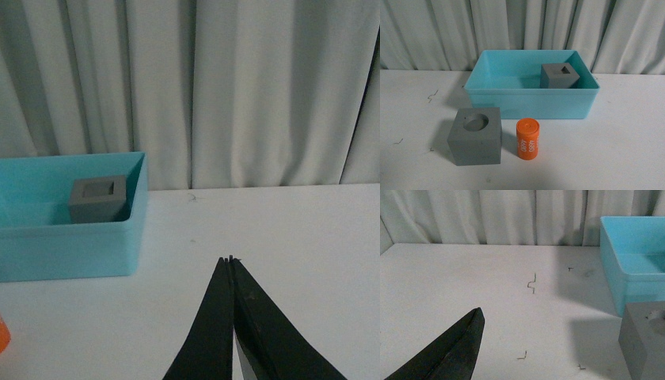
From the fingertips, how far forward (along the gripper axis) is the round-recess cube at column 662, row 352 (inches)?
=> 4.9
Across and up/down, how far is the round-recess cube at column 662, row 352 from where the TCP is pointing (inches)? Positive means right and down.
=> [4.4, 7.0]
